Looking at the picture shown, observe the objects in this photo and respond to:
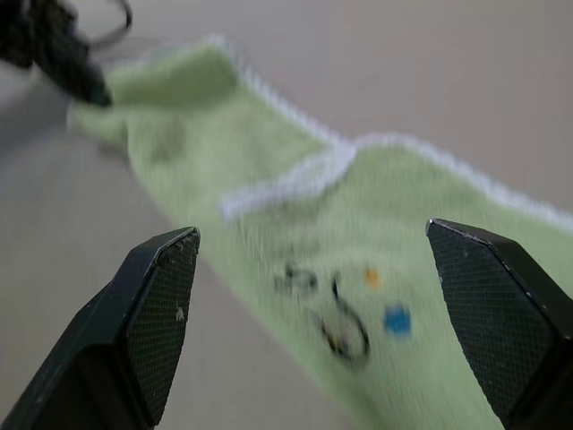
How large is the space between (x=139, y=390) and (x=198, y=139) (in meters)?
0.206

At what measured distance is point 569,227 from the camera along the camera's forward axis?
18.0 centimetres

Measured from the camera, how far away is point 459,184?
0.665ft

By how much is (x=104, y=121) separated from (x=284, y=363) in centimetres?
20.9

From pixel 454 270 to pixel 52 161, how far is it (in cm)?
27.2

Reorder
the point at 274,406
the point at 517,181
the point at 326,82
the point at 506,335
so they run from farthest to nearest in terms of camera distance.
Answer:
the point at 326,82 > the point at 517,181 > the point at 274,406 > the point at 506,335

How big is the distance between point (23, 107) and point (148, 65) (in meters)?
0.123

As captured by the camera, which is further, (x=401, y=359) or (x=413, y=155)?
(x=413, y=155)

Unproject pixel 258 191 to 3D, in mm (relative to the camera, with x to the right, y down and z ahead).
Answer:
(-14, -14, 213)

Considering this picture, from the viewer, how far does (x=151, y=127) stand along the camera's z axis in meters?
0.249

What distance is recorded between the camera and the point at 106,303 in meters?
0.063

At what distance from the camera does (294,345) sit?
162 mm

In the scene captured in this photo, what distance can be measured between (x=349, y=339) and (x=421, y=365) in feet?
0.103

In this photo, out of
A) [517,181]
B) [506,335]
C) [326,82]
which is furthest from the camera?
[326,82]

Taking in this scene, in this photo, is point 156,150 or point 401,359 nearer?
point 401,359

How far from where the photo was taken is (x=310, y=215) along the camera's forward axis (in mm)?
202

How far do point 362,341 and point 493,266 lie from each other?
0.099 m

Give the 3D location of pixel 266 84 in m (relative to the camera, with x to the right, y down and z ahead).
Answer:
(-0.012, -0.102, 0.276)

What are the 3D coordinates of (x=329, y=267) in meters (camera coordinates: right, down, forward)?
(0.024, 0.027, 0.181)

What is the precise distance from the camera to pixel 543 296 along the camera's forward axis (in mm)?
63

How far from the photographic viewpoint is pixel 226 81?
27.0 centimetres

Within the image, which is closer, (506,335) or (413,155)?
(506,335)

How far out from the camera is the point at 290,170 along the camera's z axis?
0.723 feet
